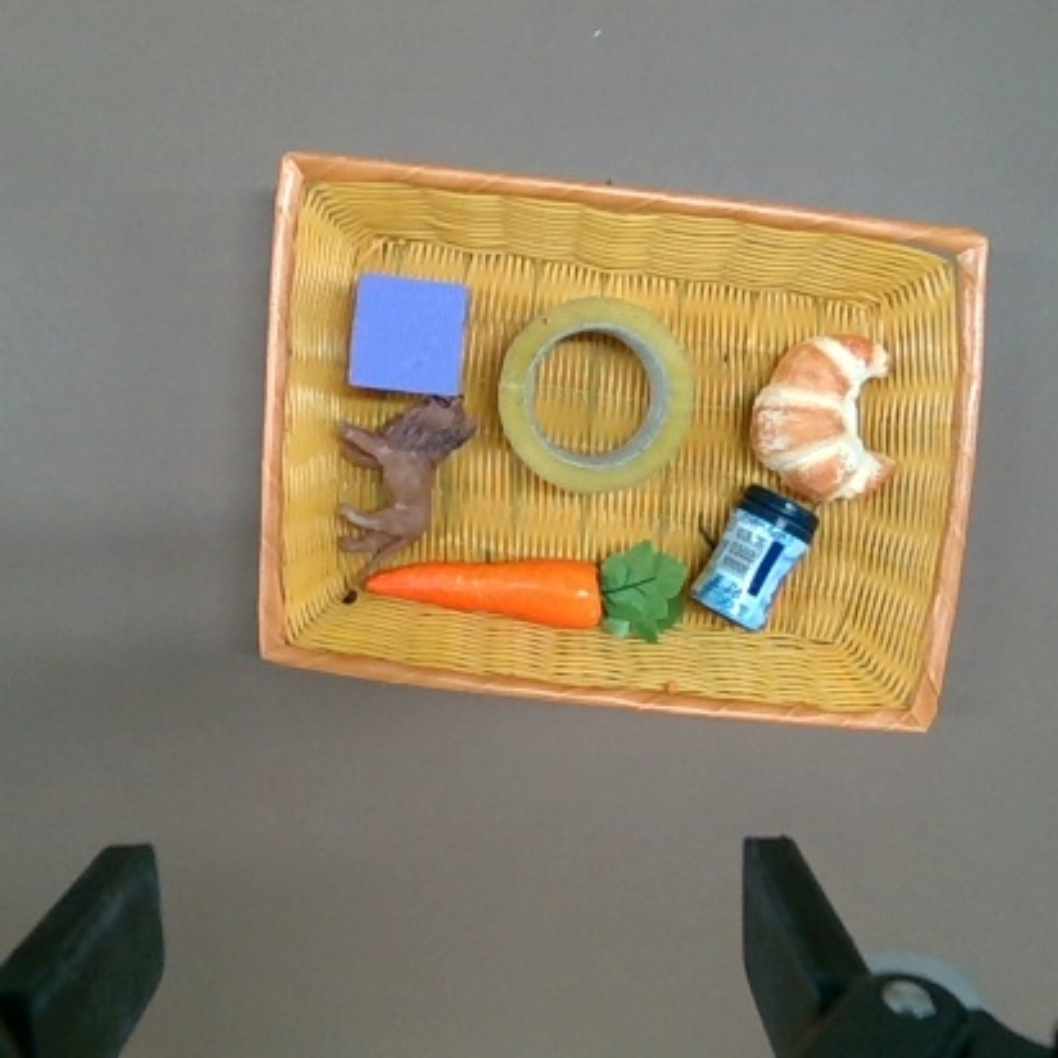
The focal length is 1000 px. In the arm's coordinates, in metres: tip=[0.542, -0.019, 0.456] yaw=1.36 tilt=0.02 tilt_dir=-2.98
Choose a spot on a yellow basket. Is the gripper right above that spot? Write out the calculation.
Yellow basket: pixel (617, 196)
Going straight down, the gripper lands at: (500, 521)
Error right in the image ≈ 0.065 m
Error up in the image ≈ 0.182 m
Image right, in the arm's axes = (cos(yaw), sin(yaw)) = (cos(1.36), sin(1.36)) = (0.209, 0.978)
Image up, in the arm's axes = (-sin(yaw), cos(yaw)) = (-0.978, 0.209)
Move = error right * image right + error up * image up = 0.065 * (0.209, 0.978) + 0.182 * (-0.978, 0.209) = (-0.164, 0.102) m
New position = tip + move = (0.542, -0.019) + (-0.164, 0.102) = (0.378, 0.083) m
Length of the move = sqrt((-0.164)^2 + 0.102^2) = 0.193 m
Lined up (within 0.02 m)? 0.193 >= 0.02, so no
